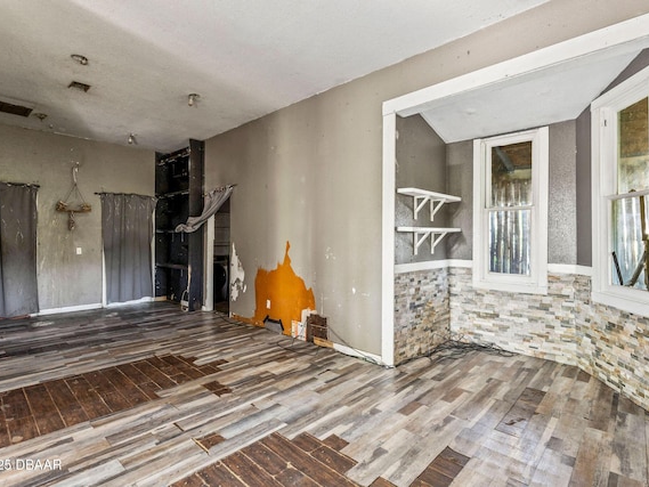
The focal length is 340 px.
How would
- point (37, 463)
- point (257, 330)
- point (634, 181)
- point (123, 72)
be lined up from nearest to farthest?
1. point (37, 463)
2. point (634, 181)
3. point (123, 72)
4. point (257, 330)

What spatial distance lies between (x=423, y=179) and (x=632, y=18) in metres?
2.03

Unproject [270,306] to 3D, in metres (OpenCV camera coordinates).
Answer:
(-0.72, 0.85, 4.61)

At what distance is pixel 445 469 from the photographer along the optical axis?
70.9 inches

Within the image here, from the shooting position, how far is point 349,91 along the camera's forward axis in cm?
370

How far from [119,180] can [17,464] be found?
5.59 meters

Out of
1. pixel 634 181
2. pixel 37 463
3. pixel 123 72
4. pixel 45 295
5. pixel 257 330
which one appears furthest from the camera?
pixel 45 295

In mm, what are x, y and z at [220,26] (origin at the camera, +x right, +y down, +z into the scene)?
(-844, -1769, 2791)

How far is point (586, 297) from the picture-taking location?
3160 mm

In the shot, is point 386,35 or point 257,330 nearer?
point 386,35

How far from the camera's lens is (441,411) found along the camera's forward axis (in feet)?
7.96

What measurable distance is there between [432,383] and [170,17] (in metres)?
3.67

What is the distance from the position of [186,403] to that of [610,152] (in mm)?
4114

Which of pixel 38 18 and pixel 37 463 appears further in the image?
pixel 38 18

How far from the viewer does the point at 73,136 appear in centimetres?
591

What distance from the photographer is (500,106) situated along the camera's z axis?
3354 millimetres

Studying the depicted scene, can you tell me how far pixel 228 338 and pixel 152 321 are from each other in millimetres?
1686

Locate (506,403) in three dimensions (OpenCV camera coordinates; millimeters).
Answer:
(1395, 1219, 2548)

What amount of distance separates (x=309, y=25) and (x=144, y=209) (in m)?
5.29

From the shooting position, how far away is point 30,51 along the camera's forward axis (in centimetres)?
322

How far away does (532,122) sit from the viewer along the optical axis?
3.52 meters

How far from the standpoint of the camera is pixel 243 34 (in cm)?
290

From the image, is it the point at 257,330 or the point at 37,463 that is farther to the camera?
the point at 257,330
